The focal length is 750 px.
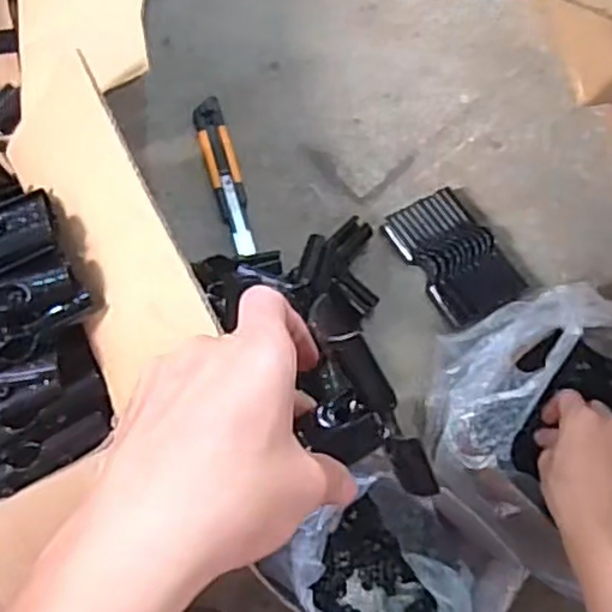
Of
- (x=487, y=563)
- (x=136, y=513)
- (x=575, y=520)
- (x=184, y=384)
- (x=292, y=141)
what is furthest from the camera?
(x=292, y=141)

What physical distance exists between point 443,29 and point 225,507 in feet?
2.404

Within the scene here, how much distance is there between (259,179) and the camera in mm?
786

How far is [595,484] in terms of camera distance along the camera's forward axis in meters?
0.586

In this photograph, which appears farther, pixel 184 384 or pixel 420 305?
pixel 420 305

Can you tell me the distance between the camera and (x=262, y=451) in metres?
0.267

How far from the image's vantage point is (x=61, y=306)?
1.814 feet

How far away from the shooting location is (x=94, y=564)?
0.770ft

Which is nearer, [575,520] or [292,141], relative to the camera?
[575,520]

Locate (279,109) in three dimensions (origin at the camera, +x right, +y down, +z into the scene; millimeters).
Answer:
(-31, -215, 806)

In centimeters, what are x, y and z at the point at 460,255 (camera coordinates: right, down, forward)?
(15.2, -5.2, 76.1)

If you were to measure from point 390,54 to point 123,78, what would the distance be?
0.359 m

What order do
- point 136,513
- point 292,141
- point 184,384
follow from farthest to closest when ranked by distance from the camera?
point 292,141, point 184,384, point 136,513

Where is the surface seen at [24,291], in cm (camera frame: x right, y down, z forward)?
(-20.5, -1.1, 52.7)

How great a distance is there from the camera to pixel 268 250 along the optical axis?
0.767 meters

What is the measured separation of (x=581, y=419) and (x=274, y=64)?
0.481 m

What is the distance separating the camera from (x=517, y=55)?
2.807ft

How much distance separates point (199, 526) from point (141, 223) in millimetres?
333

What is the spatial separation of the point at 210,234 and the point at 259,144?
11.5cm

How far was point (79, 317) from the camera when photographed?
57.4 cm

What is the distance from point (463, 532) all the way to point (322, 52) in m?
0.518

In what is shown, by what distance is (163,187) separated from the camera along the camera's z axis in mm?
762
